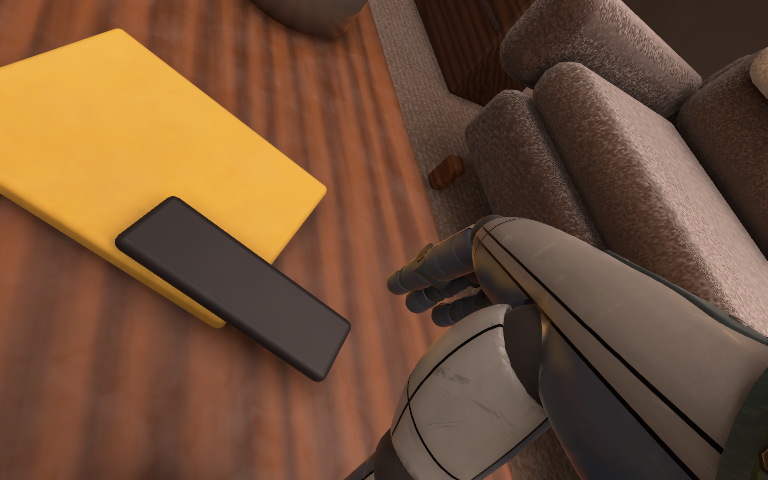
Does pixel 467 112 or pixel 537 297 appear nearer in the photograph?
pixel 537 297

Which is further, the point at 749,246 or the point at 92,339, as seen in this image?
the point at 749,246

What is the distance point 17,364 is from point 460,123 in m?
1.955

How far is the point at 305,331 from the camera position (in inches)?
13.77

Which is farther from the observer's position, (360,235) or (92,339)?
(360,235)

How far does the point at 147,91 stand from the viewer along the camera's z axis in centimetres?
39.7

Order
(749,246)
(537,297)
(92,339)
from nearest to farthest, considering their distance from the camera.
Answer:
(537,297), (92,339), (749,246)

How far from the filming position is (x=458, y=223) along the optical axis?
60.55 inches

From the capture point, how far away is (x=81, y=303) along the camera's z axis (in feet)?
1.006

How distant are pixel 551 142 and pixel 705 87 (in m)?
0.759

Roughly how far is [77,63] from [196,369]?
330 millimetres

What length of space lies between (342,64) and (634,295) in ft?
2.309

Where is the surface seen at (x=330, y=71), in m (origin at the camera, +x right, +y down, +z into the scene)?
(-0.094, -0.297, 0.644)

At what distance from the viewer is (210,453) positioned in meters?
0.307

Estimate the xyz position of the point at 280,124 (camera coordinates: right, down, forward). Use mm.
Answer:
(-148, -165, 522)

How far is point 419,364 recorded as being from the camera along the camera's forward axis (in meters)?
0.091

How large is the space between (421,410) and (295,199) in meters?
0.382

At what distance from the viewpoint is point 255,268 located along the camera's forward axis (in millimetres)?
352

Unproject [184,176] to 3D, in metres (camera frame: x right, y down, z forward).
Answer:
(-0.205, -0.065, 0.375)

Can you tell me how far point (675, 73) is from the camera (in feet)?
4.442

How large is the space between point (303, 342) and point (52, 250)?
0.747 feet

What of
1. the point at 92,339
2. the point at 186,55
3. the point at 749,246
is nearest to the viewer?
the point at 92,339

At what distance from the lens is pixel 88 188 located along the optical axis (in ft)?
1.057
